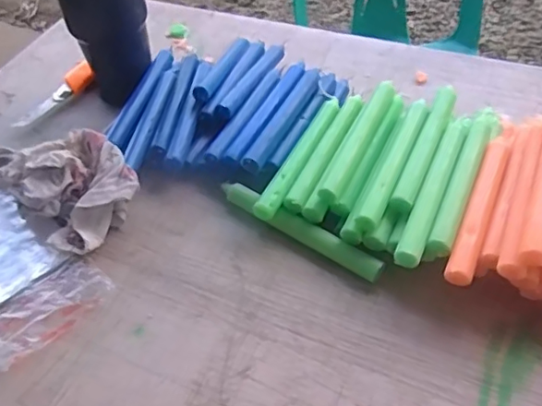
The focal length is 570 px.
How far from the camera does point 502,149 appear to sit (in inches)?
19.53

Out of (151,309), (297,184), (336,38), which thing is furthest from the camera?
(336,38)

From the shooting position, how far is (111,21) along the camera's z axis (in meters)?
0.590

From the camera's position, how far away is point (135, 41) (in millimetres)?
618

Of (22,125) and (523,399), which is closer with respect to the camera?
(523,399)

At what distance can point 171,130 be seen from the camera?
572mm

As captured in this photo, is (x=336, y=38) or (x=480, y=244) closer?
(x=480, y=244)

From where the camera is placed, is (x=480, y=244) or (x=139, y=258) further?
(x=139, y=258)

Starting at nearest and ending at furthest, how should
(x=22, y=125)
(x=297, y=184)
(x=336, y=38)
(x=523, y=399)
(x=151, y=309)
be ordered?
(x=523, y=399)
(x=151, y=309)
(x=297, y=184)
(x=22, y=125)
(x=336, y=38)

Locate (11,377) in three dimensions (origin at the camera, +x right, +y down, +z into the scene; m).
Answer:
(-0.200, 0.135, 0.427)

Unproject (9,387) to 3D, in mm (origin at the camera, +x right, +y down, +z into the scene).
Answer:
(-199, 140, 423)

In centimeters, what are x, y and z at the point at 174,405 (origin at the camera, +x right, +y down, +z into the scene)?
(-7.0, 14.8, 41.1)

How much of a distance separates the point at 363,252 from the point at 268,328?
4.05 inches

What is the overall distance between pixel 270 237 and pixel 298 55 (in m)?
0.262

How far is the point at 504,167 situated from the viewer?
484 mm

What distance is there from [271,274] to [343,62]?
0.307 metres

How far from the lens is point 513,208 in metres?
0.444

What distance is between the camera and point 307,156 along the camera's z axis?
0.536m

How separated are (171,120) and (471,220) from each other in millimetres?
306

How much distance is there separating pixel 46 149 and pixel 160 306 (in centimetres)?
18.6

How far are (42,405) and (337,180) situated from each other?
29.5cm

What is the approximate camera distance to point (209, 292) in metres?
0.475

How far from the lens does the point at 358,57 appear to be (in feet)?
2.237
